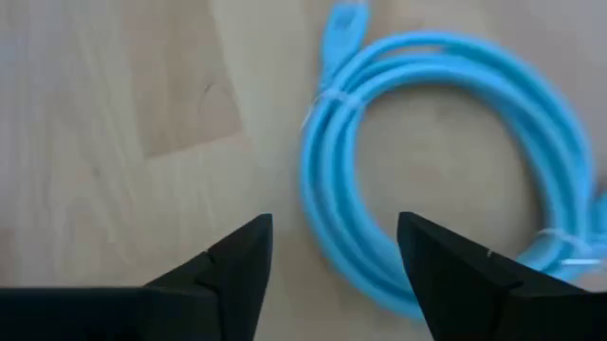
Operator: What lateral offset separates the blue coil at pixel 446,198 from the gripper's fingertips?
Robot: Right: 55mm.
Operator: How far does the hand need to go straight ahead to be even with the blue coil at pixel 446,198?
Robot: 32mm.
